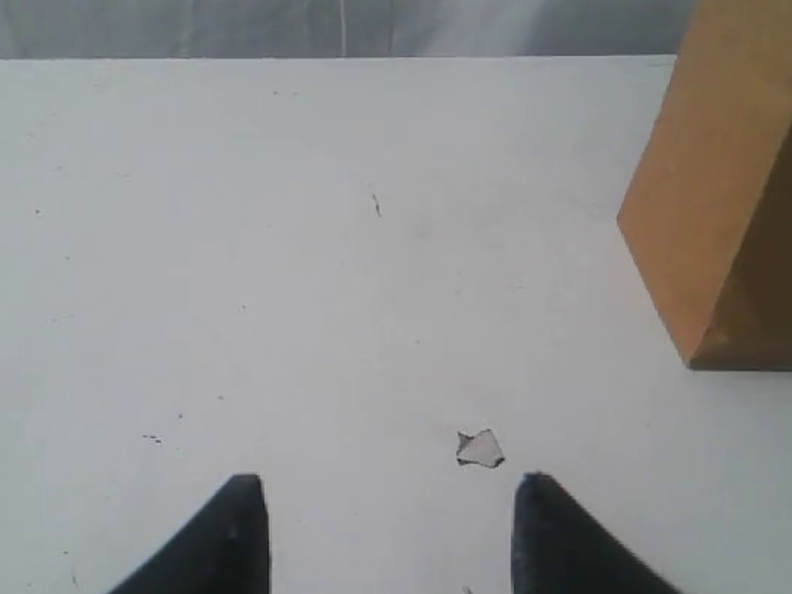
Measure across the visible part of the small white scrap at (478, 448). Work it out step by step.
Real size ≈ 1.9 cm
Edge pixels: (457, 448), (501, 448)
Size in pixels = 501 - 457 = 44 px
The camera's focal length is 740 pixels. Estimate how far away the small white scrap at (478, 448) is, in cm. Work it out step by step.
Distance from the camera = focal length * real size / size in pixels = 740 * 1.9 / 44 = 32.0 cm
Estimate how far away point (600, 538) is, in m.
0.095
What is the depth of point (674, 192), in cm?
38.7
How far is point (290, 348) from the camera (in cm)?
36.5
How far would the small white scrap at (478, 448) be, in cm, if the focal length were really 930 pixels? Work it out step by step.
Distance from the camera = focal length * real size / size in pixels = 930 * 1.9 / 44 = 40.2 cm
